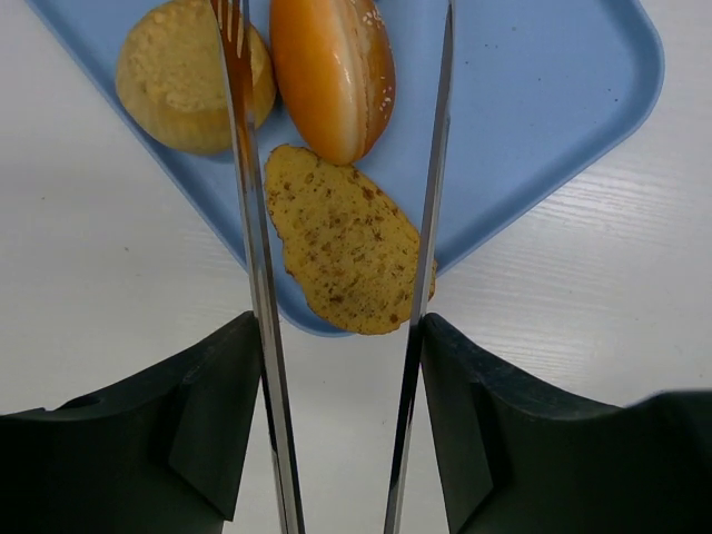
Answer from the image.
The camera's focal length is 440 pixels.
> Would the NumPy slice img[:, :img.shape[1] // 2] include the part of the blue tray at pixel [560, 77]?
no
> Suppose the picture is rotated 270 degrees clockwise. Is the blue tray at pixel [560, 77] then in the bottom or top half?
top
